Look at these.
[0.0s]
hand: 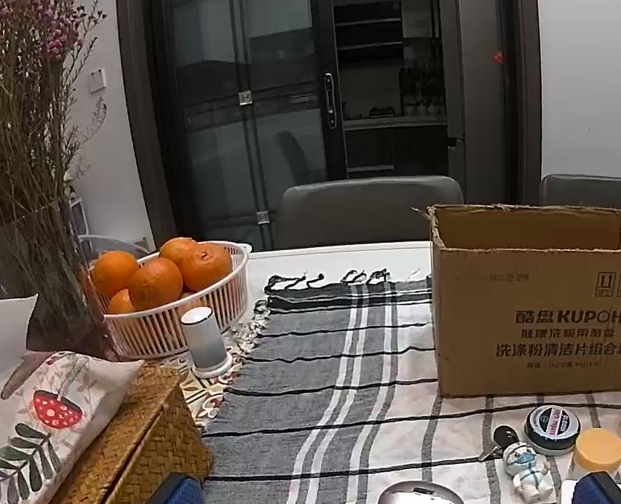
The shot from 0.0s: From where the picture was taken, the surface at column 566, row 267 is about 0.315 m away.
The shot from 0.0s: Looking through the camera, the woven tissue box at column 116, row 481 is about 0.242 m away.
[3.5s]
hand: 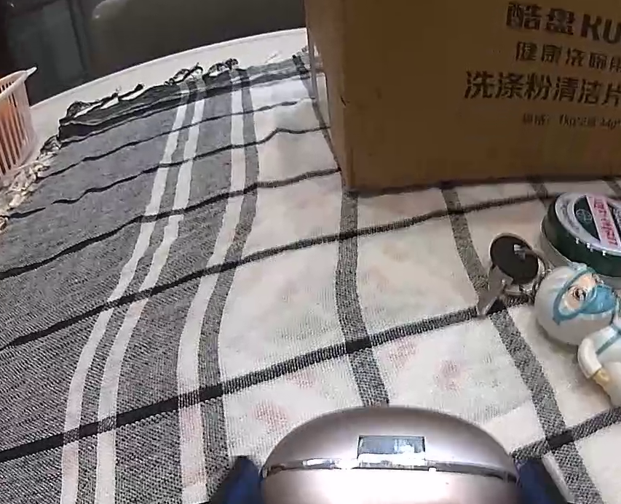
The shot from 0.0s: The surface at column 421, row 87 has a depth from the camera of 3.497 m.
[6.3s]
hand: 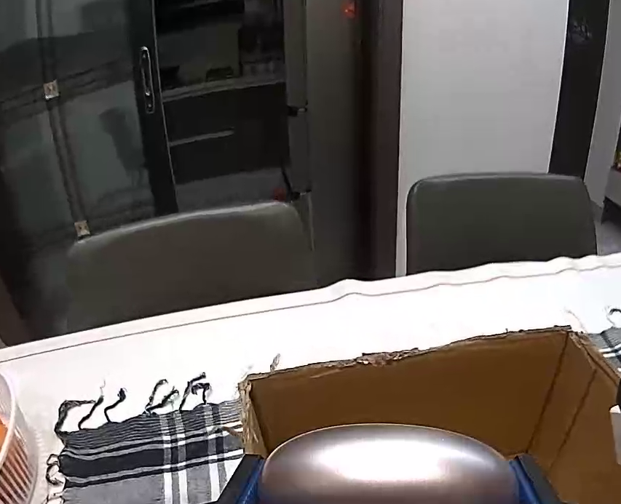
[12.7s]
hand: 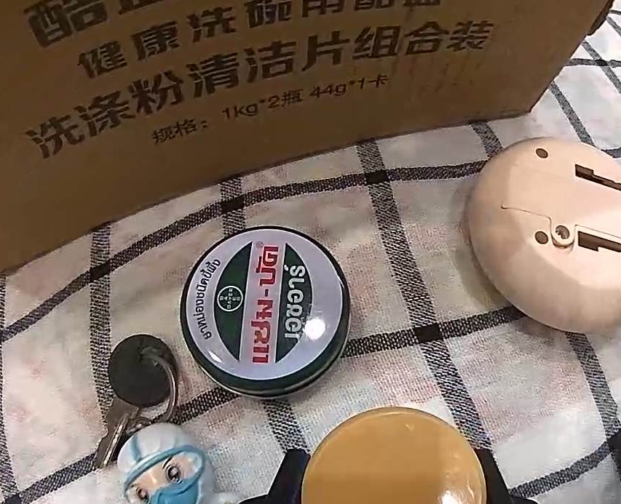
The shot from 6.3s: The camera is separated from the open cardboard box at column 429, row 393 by 0.275 m.
